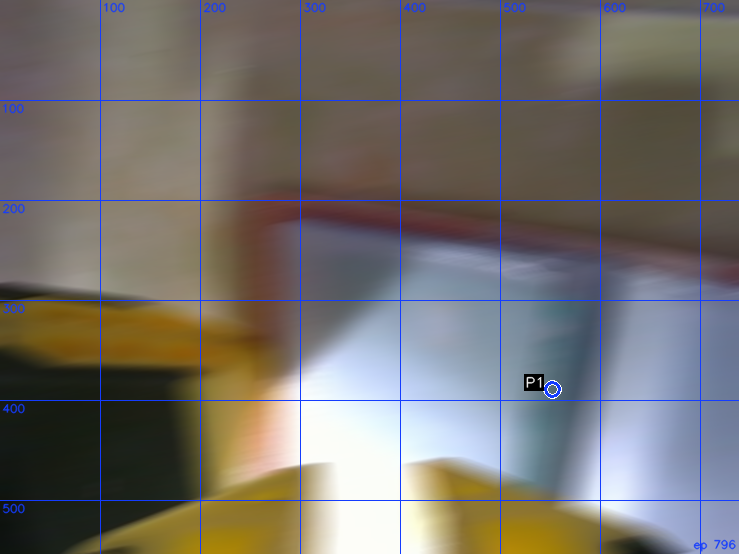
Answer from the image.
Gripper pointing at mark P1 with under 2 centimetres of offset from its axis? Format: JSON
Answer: {"value": false}
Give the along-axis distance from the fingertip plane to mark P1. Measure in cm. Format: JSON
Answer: {"value_cm": 1.4}
